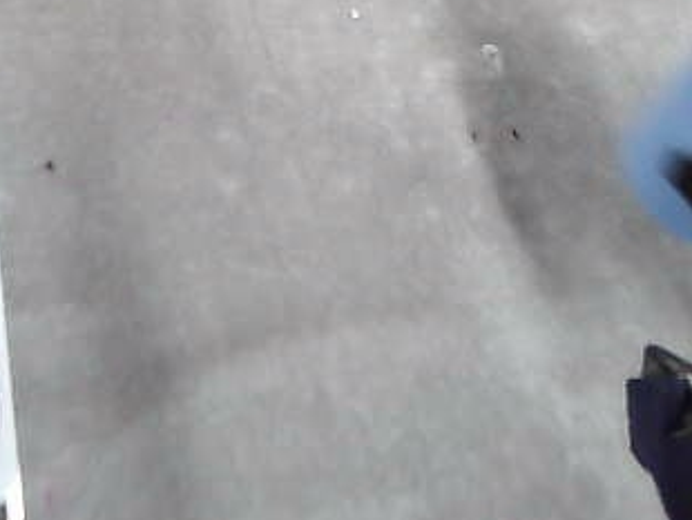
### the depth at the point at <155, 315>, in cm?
33.0

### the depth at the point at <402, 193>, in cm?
40.6

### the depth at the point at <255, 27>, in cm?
40.6

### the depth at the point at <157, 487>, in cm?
30.6

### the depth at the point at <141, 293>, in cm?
33.1

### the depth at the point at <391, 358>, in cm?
36.8

